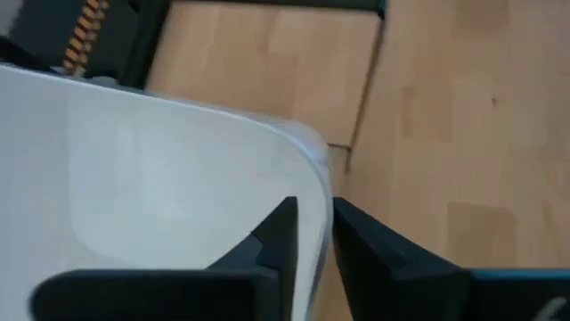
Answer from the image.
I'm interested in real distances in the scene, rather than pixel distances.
Pixel (435, 196) lies at a distance from pixel (178, 274) of about 0.238 m.
In the real scene, pixel (429, 19) and pixel (351, 170) are separated by 0.171 m, point to point.
Comparing pixel (101, 282) with pixel (435, 196), the nearer to the camera is pixel (101, 282).
The z-distance from the camera to pixel (351, 170) is 0.247 m.
In this photo, of pixel (429, 19) and pixel (178, 19), the more distant one is pixel (178, 19).
Ranking pixel (556, 155) and pixel (178, 274) by depth, the farther comes out as pixel (556, 155).
